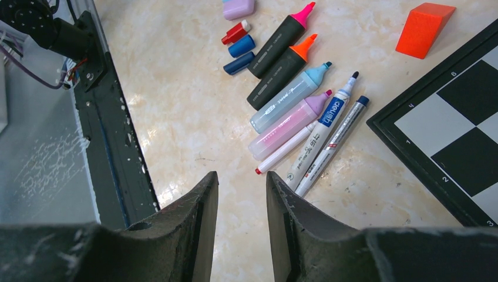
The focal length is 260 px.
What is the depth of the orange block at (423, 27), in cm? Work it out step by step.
Physical size ≈ 2.9 cm
Endpoints: (407, 17), (437, 36)
Size in pixels = √((437 − 407)² + (36 − 17)²) = 36 px
Distance from the camera = focal length × physical size ÷ size in pixels = 260 × 2.9 ÷ 36 = 20.9 cm
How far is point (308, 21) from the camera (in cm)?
28.1
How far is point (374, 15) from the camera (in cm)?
24.5
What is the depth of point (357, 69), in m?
0.24
